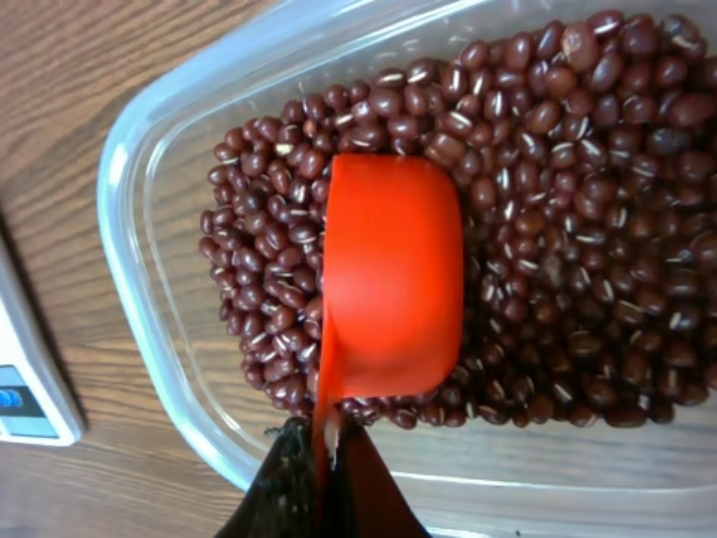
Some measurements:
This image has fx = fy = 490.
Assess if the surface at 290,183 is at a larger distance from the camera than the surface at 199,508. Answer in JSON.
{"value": false}

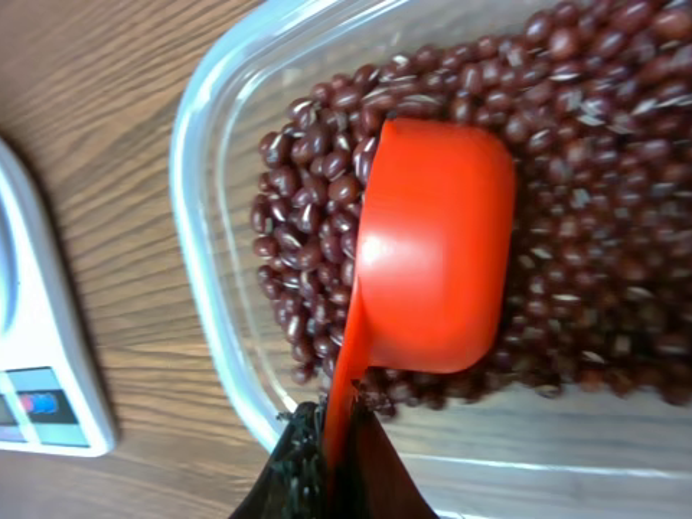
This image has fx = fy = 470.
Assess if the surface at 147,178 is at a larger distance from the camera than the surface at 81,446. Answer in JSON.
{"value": false}

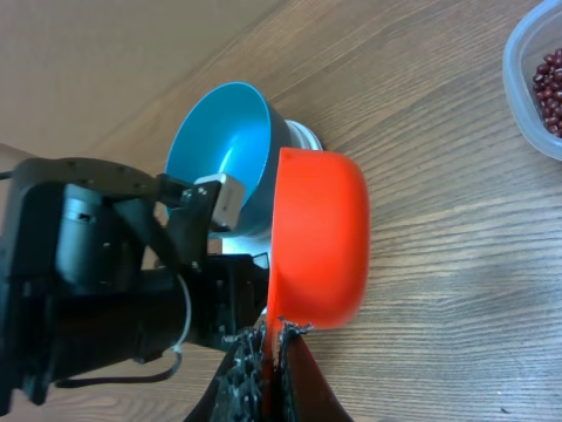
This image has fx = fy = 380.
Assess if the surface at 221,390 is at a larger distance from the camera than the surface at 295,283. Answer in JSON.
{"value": false}

